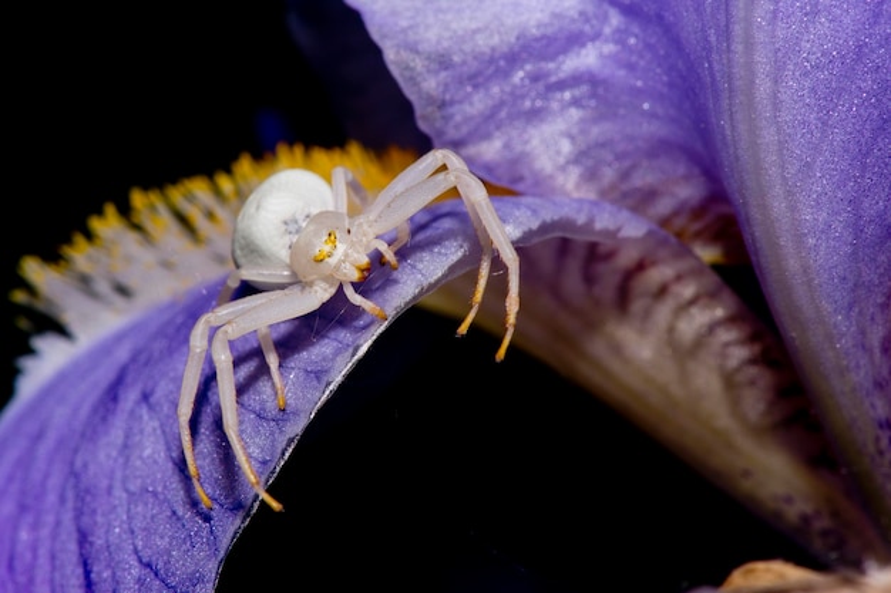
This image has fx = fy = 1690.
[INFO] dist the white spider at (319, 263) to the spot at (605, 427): 1.5 cm
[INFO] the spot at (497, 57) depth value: 7.5 cm
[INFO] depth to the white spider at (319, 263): 7.1 cm
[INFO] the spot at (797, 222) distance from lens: 6.8 cm
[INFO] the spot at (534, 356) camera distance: 7.5 cm
